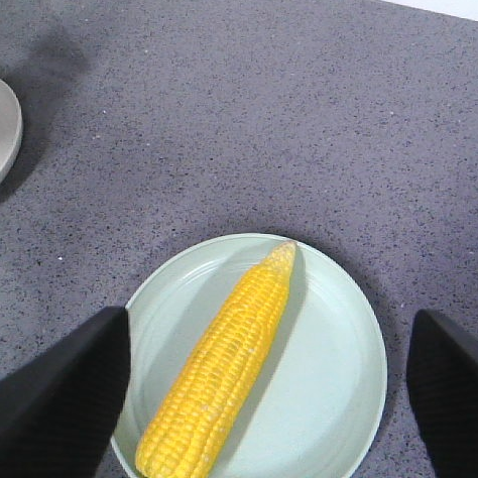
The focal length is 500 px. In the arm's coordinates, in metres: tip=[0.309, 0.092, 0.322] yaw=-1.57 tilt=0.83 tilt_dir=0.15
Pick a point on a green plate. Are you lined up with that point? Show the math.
Green plate: at (308, 422)
Going straight down, the gripper lands at: (320, 422)
Error right in the picture ≈ -0.009 m
Error up in the picture ≈ 0.000 m
Picture right, in the arm's axes = (cos(yaw), sin(yaw)) = (cos(-1.57), sin(-1.57)) = (0.001, -1.000)
Picture up, in the arm's axes = (-sin(yaw), cos(yaw)) = (1.000, 0.001)
Move = error right × picture right + error up × picture up = -0.009 × (0.001, -1.000) + 0.000 × (1.000, 0.001) = (0.000, 0.009) m
Target = tip + move = (0.309, 0.092) + (0.000, 0.009) = (0.309, 0.101) m
Length of the move = √(0.000² + 0.009²) = 0.009 m
Lined up (within 0.02 m)? 0.009 < 0.02, so yes
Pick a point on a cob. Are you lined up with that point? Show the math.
Cob: at (187, 433)
Going straight down, the gripper lands at: (320, 422)
Error right in the picture ≈ -0.079 m
Error up in the picture ≈ -0.009 m
Picture right, in the arm's axes = (cos(yaw), sin(yaw)) = (cos(-1.57), sin(-1.57)) = (0.001, -1.000)
Picture up, in the arm's axes = (-sin(yaw), cos(yaw)) = (1.000, 0.001)
Move = error right × picture right + error up × picture up = -0.079 × (0.001, -1.000) + (-0.009) × (1.000, 0.001) = (-0.009, 0.079) m
Target = tip + move = (0.309, 0.092) + (-0.009, 0.079) = (0.300, 0.171) m
Length of the move = √((-0.009)² + 0.079²) = 0.080 m
Lined up (within 0.02 m)? 0.080 ≥ 0.02, so no
